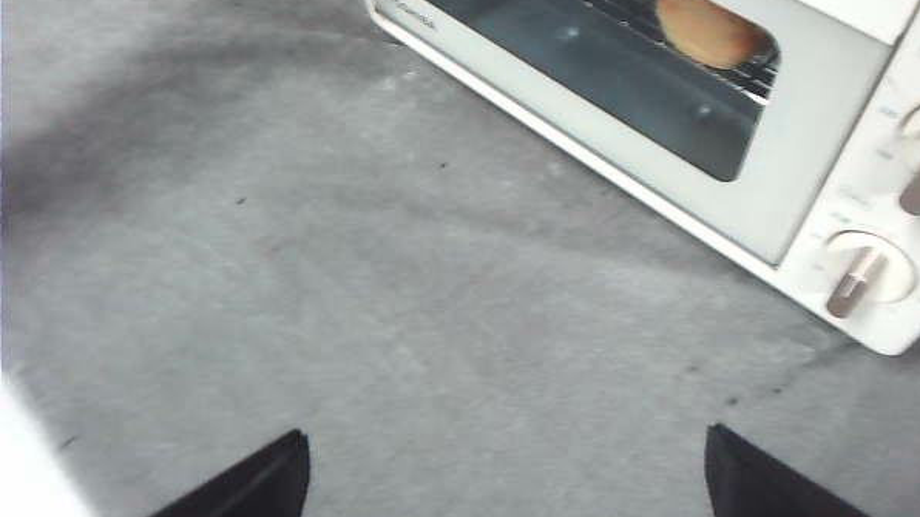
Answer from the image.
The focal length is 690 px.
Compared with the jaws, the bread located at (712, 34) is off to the right.
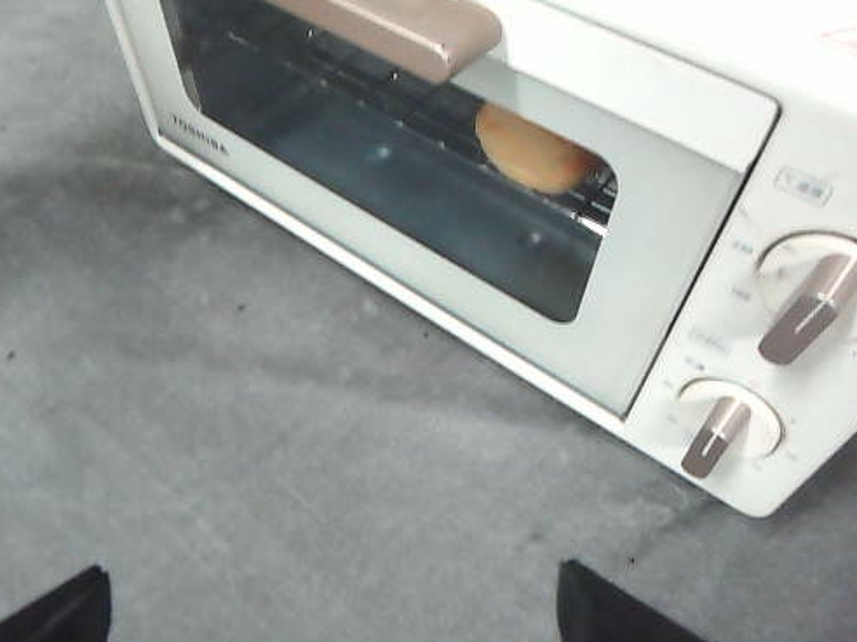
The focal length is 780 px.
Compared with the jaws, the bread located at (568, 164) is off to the right.
